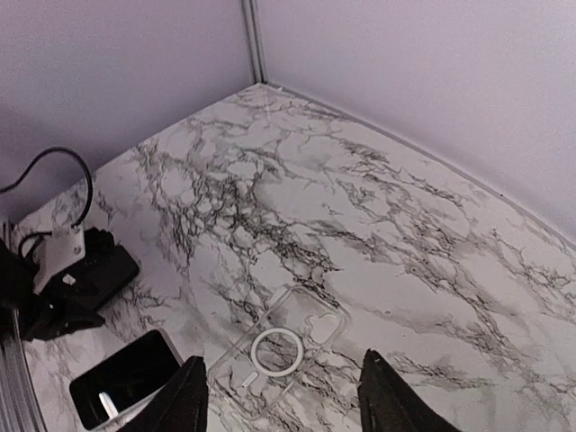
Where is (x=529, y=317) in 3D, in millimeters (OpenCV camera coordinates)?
(308, 128, 283)

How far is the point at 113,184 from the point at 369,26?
0.558 m

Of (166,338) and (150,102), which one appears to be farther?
(150,102)

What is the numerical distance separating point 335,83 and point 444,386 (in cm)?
58.2

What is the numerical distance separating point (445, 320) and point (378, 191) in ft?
0.717

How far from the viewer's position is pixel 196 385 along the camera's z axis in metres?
0.081

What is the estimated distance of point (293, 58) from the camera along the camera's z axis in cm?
66.6

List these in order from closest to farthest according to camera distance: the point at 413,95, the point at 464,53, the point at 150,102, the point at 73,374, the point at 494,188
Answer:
1. the point at 73,374
2. the point at 464,53
3. the point at 494,188
4. the point at 413,95
5. the point at 150,102

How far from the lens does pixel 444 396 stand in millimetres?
248

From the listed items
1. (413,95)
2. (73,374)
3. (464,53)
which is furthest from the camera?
(413,95)

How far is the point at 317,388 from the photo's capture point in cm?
27.7

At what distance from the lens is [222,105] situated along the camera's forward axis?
0.697 metres

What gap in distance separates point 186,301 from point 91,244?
0.154 metres

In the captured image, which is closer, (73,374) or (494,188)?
(73,374)

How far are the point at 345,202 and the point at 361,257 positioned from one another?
9.8cm

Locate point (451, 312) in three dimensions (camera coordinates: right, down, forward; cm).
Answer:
(19.8, 11.5, 31.0)

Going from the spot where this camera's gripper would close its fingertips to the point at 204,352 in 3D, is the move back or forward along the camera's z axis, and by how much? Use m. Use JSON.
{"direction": "forward", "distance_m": 0.220}

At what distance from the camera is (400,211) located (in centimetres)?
42.2

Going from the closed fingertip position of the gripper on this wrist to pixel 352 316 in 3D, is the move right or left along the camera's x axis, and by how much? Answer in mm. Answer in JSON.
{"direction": "right", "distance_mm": 79}

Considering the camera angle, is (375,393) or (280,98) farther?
(280,98)

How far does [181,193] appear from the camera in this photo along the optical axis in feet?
1.632

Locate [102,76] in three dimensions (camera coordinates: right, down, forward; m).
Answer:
(-0.372, -0.287, 0.530)

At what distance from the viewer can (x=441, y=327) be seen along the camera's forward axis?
0.987 ft

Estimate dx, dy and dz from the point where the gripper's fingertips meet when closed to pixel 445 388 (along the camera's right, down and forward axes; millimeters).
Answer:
(168, 128, 160)

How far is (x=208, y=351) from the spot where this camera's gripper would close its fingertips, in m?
0.256

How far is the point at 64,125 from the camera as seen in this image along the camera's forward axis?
0.523 metres

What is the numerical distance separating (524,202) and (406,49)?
32.2cm
